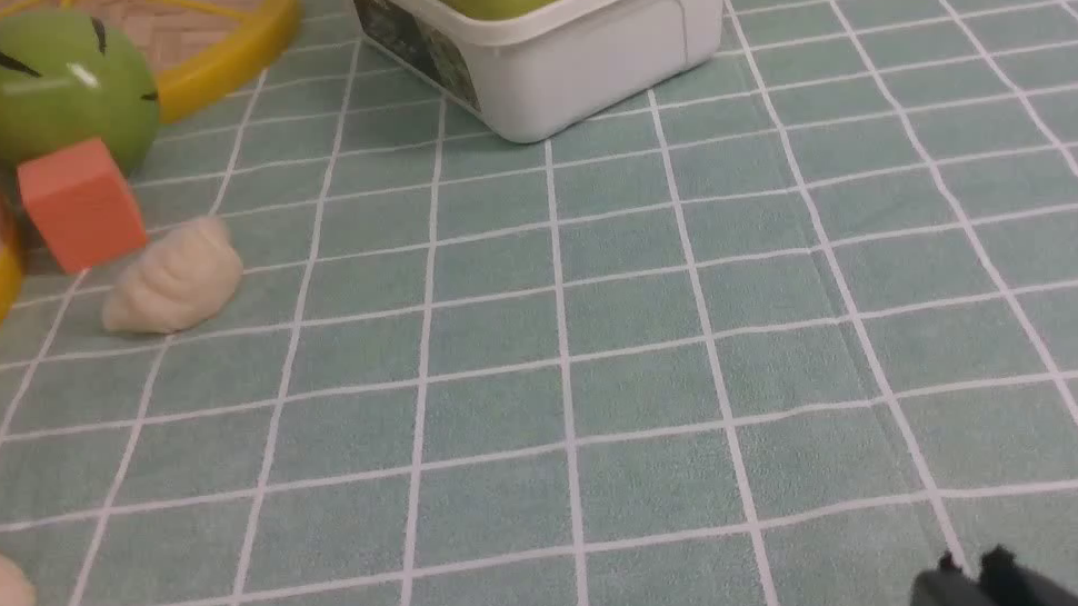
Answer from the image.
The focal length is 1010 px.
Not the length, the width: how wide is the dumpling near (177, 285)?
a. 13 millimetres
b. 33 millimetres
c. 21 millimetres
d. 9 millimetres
b.
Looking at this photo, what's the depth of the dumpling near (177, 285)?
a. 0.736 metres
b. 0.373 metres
b.
